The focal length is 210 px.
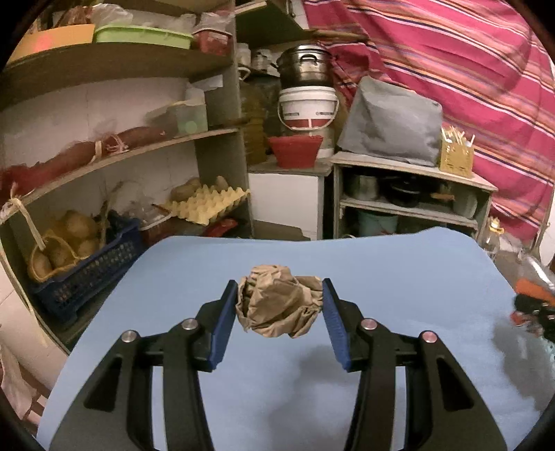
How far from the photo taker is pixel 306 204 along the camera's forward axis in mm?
846

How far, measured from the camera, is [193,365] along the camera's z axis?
55 millimetres

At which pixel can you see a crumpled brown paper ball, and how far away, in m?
[278, 305], 0.096 m

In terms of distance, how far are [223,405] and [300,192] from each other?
2.501 ft

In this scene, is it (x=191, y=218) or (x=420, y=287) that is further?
(x=191, y=218)

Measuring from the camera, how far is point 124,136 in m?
0.42

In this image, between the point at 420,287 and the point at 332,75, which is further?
the point at 332,75

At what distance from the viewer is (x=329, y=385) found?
0.16 m

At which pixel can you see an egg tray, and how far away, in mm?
[208, 203], 759 mm

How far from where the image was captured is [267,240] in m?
0.39

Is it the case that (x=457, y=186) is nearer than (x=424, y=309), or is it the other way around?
(x=424, y=309)

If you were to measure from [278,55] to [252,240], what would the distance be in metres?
1.19

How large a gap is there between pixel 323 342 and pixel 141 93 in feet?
2.94

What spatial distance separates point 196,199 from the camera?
0.80 m

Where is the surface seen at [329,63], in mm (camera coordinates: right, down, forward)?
(256, -824, 812)

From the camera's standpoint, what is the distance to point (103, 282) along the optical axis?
0.37 meters

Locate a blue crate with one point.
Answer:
[90,264]

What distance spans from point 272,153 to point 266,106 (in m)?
0.27

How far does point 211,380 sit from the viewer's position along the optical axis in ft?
0.57

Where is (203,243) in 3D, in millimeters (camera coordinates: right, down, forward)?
(-148, 31, 408)

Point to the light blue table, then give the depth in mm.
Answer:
(399, 271), 290 mm
